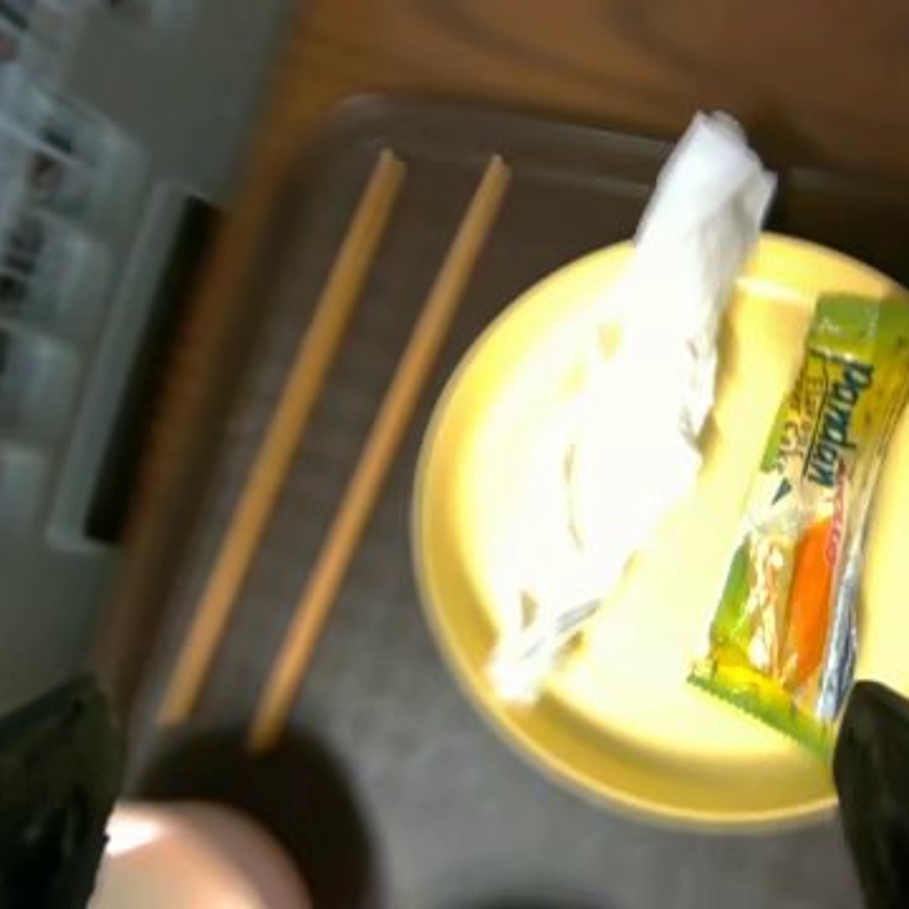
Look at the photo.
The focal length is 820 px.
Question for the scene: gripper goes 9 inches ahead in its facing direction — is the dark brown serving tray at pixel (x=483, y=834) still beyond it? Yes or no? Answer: No.
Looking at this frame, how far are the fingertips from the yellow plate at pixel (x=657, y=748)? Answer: About 7.5 inches.
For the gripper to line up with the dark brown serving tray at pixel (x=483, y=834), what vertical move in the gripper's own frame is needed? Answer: 6.5 inches down.
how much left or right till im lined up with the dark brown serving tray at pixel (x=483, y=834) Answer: 0.2 inches to the right.
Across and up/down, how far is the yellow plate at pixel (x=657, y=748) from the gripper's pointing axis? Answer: 2.4 inches to the right, 5.0 inches down.
